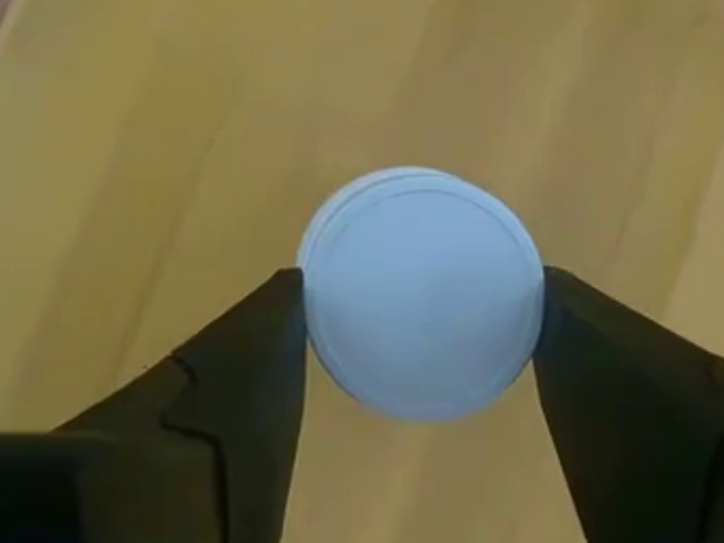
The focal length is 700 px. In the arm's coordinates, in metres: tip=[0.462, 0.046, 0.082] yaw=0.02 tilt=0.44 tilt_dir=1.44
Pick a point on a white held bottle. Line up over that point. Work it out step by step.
White held bottle: at (418, 320)
Going straight down, the gripper lands at: (422, 296)
Gap right in the image ≈ -0.002 m
Gap up in the image ≈ -0.003 m
Image right, in the arm's axes = (cos(yaw), sin(yaw)) = (cos(0.02), sin(0.02)) = (1.000, 0.020)
Image up, in the arm's axes = (-sin(yaw), cos(yaw)) = (-0.020, 1.000)
Move = gap right · image right + gap up · image up = -0.002 · (1.000, 0.020) + (-0.003) · (-0.020, 1.000) = (-0.002, -0.003) m
New position = tip + move = (0.462, 0.046) + (-0.002, -0.003) = (0.460, 0.043) m
Distance to move = √((-0.002)² + (-0.003)²) = 0.004 m
Lined up before moving (within 0.02 m)? 0.004 < 0.02, so yes
